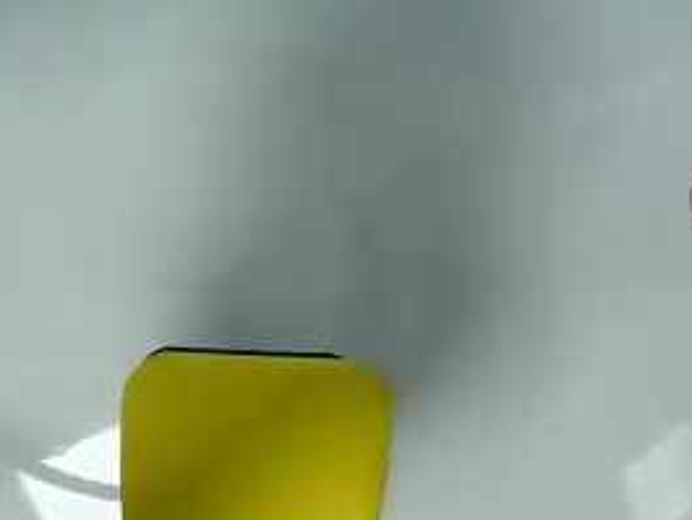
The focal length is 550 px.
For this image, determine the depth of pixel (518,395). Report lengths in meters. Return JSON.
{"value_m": 0.189}
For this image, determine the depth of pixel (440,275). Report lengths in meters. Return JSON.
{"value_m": 0.185}
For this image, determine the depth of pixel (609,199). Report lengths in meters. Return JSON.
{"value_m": 0.205}
